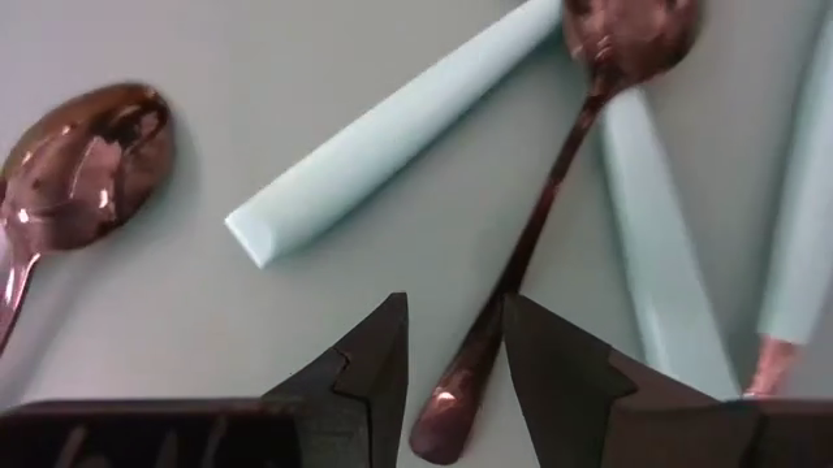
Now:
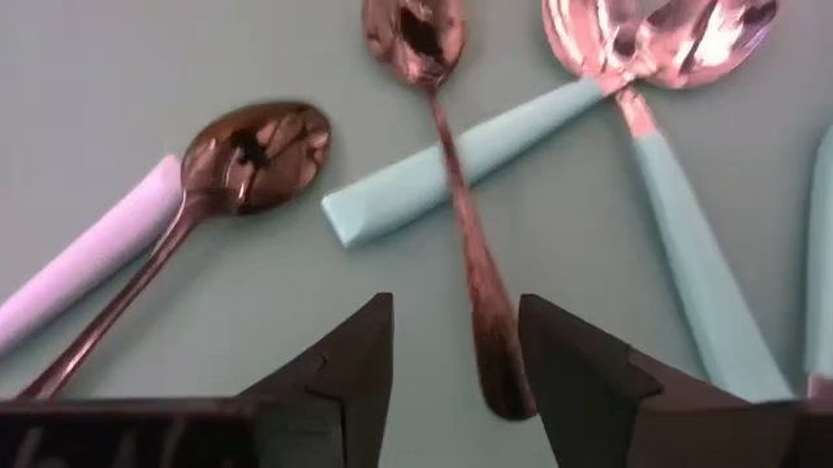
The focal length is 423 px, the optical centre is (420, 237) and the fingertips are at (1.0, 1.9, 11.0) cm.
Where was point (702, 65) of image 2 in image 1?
out of view
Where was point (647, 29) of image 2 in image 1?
out of view
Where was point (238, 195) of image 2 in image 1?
[97, 211]
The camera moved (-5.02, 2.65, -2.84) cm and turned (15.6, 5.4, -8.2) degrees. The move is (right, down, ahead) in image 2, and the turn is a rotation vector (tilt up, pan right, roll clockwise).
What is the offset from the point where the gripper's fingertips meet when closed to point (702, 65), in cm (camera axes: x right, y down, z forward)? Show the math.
Same point in image 1: out of view, so can't triangulate
Estimated depth ≈ 16.5 cm
Right of the camera ≈ 11.2 cm
Down from the camera ≈ -6.8 cm
Offset = (right, down, depth) - fingertips = (11.2, -6.8, 16.5) - (1.0, 1.9, 11.0) = (10.2, -8.7, 5.5) cm
If I closed now, would that point be between the fingertips? no
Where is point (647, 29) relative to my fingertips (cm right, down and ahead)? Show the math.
Same point in image 1: out of view, so can't triangulate
Estimated depth ≈ 16.4 cm
Right of the camera ≈ 8.9 cm
Down from the camera ≈ -8.2 cm
Offset = (right, down, depth) - fingertips = (8.9, -8.2, 16.4) - (1.0, 1.9, 11.0) = (7.9, -10.1, 5.4) cm
If I closed now, would that point be between the fingertips? no
